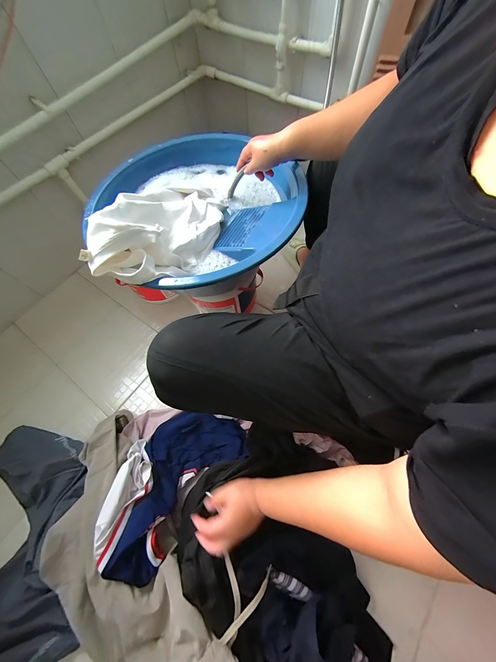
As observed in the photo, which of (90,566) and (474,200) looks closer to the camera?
(474,200)

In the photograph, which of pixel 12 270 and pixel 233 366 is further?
pixel 12 270

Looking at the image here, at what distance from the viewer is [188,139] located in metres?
0.624

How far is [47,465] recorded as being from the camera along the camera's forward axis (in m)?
0.650

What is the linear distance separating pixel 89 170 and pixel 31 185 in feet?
0.729

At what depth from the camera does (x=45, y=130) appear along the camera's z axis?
68.2 centimetres

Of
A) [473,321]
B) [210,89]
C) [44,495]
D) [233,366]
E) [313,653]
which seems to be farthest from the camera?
[210,89]

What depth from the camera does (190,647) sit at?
1.403 ft

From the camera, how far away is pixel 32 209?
2.574ft

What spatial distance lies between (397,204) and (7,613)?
104.0cm

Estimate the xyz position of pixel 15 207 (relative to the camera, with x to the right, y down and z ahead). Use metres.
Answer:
(-0.735, -0.389, 0.741)

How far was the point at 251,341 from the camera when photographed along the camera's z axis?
1.025 ft

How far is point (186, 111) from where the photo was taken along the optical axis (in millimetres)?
1026

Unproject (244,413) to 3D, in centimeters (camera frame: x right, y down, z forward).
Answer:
(-0.5, 10.7, 30.5)

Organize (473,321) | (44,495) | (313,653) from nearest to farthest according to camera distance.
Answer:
1. (473,321)
2. (313,653)
3. (44,495)

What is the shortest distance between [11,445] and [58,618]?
453mm

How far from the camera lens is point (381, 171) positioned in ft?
0.649

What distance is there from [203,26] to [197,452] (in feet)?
4.864

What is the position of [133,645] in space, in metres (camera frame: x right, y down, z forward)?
(-0.224, 0.614, 0.459)

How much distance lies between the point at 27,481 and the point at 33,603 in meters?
0.266

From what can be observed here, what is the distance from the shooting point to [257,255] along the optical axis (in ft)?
1.407

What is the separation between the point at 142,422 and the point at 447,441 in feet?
2.462

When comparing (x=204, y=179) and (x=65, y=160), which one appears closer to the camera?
(x=204, y=179)
